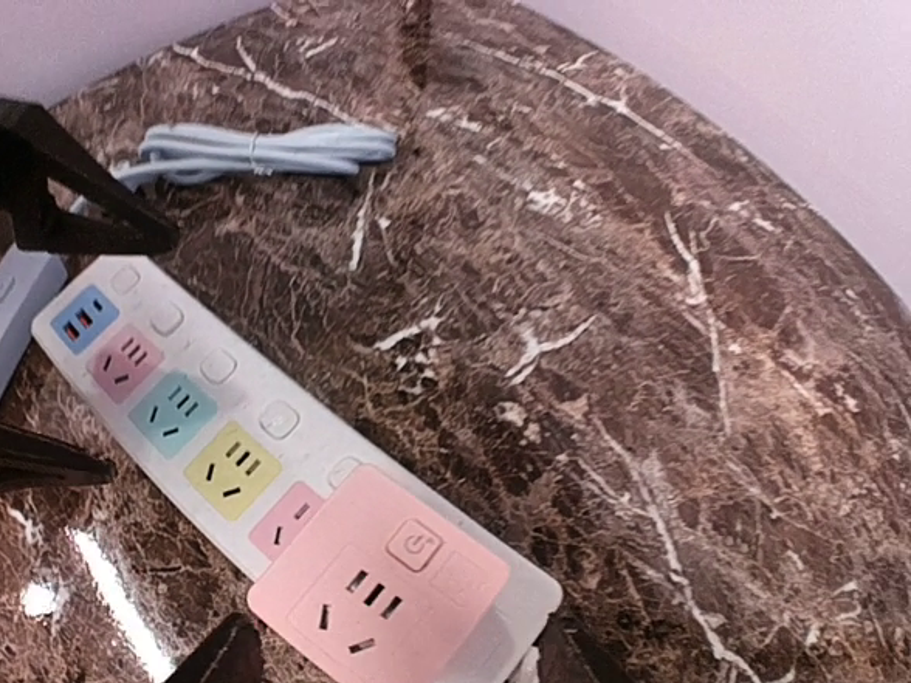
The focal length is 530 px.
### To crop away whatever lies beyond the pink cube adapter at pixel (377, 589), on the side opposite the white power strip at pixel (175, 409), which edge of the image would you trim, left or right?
right

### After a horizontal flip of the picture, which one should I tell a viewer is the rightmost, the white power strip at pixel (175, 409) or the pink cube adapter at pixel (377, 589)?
the white power strip

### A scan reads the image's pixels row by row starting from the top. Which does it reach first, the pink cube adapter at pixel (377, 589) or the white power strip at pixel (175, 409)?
the white power strip

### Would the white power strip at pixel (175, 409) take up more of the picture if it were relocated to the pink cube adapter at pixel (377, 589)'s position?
yes

